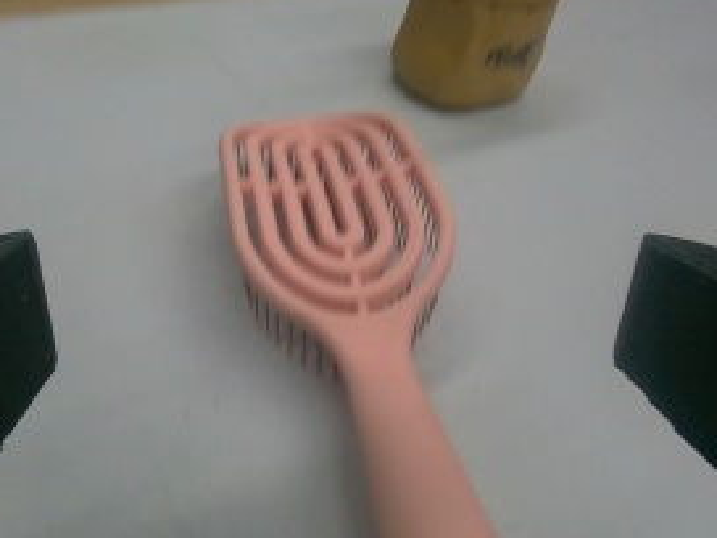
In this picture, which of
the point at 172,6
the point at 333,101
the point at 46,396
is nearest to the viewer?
the point at 46,396

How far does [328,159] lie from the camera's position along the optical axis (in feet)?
0.695

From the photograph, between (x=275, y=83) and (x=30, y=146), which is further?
(x=275, y=83)

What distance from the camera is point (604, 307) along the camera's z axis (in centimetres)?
23.1

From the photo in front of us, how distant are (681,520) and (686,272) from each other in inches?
4.91

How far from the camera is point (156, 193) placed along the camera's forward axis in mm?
237

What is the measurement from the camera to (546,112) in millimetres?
350

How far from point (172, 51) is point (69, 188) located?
143 mm

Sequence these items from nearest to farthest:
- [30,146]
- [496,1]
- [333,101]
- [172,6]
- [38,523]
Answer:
[38,523]
[30,146]
[496,1]
[333,101]
[172,6]

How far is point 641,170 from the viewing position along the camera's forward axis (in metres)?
0.316

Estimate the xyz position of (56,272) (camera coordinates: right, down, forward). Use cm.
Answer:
(-10.8, 0.1, 19.5)

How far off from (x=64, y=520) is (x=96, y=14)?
33.4 cm

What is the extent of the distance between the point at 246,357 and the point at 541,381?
100mm

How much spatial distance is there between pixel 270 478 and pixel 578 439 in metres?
0.097

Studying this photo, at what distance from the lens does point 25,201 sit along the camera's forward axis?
219mm

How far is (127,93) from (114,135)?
1.66 inches

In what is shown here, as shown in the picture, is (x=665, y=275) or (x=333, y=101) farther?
(x=333, y=101)

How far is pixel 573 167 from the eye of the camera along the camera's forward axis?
307 mm

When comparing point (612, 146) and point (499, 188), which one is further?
point (612, 146)

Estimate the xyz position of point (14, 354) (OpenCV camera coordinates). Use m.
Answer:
(-0.047, 0.012, 0.073)

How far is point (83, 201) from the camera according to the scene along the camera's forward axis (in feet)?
0.739

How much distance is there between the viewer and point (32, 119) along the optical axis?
26.1 cm

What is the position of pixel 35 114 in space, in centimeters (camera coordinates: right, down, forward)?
(-15.7, -7.5, 26.6)
